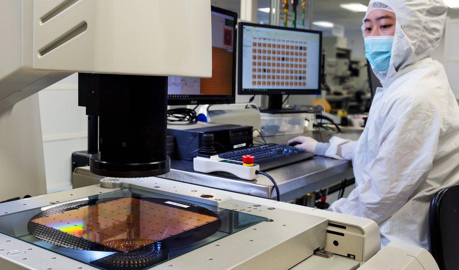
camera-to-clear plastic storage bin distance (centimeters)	312
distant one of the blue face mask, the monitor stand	monitor stand
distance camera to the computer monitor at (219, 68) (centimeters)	269
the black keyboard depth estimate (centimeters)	234
